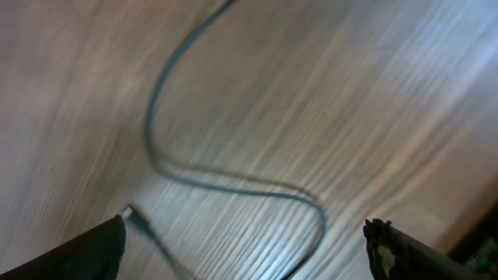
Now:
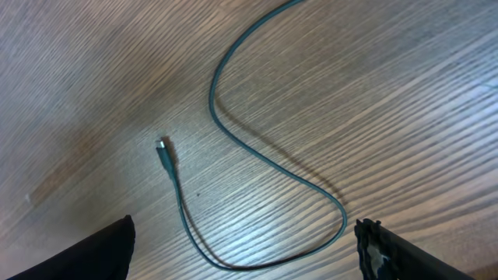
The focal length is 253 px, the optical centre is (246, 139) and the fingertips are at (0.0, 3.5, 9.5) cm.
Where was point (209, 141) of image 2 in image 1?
[170, 192]
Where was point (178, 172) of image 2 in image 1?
[154, 231]
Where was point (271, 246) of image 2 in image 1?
[270, 265]
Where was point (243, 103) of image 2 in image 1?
[183, 148]
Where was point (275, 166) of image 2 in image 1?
[237, 190]
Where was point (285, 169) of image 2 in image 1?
[248, 190]
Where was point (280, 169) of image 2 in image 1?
[243, 191]
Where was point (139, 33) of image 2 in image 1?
[70, 116]
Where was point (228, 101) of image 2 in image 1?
[170, 151]
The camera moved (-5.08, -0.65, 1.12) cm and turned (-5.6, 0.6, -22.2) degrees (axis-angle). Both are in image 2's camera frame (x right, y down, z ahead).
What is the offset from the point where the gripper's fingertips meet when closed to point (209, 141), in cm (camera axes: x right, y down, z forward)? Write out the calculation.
Match in image 1: (170, 192)
Lens distortion: small
Corrected for the turn = (170, 192) rotated by (5.6, -0.6, 22.2) degrees = (158, 135)
Parallax in x = 158 - 209 = -51 px
Pixels from centre = 158 - 246 = -88 px
Depth = (focal length · move right - pixels from centre · move ahead) / parallax = (253 · (-5.08) - (-88) · 1.12) / (-51) = (-1285.24 - (-98.56)) / (-51) = -1186.68 / (-51) = 23.3 cm
Right of the camera = (x - centre x) · depth / focal length = (209 - 246) · 23.3 / 253 = -3.4 cm
Down from the camera = (y - centre y) · depth / focal length = (141 - 139) · 23.3 / 253 = 0.2 cm
From the fingertips = (right, down, depth) - fingertips = (-3.4, 0.2, 23.3) - (0.0, 3.5, 9.5) = (-3.4, -3.3, 13.8) cm
Between the fingers? no
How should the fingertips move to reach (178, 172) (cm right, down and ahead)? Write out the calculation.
Match in image 1: (154, 231)
Lens distortion: small
Corrected for the turn = (154, 231) rotated by (5.6, -0.6, 22.2) degrees = (130, 164)
Parallax in x = 130 - 178 = -48 px
Pixels from centre = 130 - 246 = -116 px
Depth = (focal length · move right - pixels from centre · move ahead) / parallax = (253 · (-5.08) - (-116) · 1.12) / (-48) = (-1285.24 - (-129.92)) / (-48) = -1155.32 / (-48) = 24.1 cm
Right of the camera = (x - centre x) · depth / focal length = (178 - 246) · 24.1 / 253 = -6.5 cm
Down from the camera = (y - centre y) · depth / focal length = (172 - 139) · 24.1 / 253 = 3.1 cm
From the fingertips = (right, down, depth) - fingertips = (-6.5, 3.1, 24.1) - (0.0, 3.5, 9.5) = (-6.5, -0.4, 14.6) cm
Between the fingers? no
